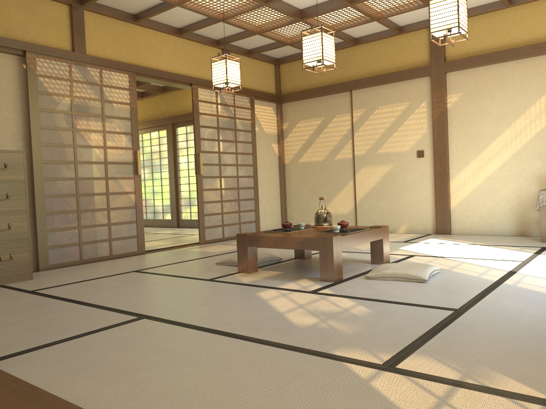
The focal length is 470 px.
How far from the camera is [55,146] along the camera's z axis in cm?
504

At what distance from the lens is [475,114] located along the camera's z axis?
6290mm

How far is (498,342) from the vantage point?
2127 millimetres

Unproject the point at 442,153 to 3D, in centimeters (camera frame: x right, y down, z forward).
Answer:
(234, -70, 651)

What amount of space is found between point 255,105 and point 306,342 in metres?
6.04

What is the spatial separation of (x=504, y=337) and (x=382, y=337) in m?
0.56

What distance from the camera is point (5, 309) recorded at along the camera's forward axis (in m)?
3.21

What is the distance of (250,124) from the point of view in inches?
297

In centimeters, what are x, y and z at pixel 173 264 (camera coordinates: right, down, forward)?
(-103, 62, 487)

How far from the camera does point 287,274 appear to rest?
4044mm

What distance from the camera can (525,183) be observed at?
19.6 ft

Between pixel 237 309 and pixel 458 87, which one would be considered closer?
pixel 237 309

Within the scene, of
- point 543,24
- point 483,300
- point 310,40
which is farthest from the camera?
point 543,24

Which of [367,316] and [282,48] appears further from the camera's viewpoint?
[282,48]

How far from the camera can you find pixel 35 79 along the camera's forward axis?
4.89m

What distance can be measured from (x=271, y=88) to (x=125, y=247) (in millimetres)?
3921

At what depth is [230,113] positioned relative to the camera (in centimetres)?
719

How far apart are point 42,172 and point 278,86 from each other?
175 inches

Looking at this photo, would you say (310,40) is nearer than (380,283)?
No

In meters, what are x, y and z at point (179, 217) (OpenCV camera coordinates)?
(-1.98, 0.27, 10.07)

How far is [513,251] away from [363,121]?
3276 millimetres

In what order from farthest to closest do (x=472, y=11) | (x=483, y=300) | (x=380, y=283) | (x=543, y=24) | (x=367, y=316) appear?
1. (x=472, y=11)
2. (x=543, y=24)
3. (x=380, y=283)
4. (x=483, y=300)
5. (x=367, y=316)

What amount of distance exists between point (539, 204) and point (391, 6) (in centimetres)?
302
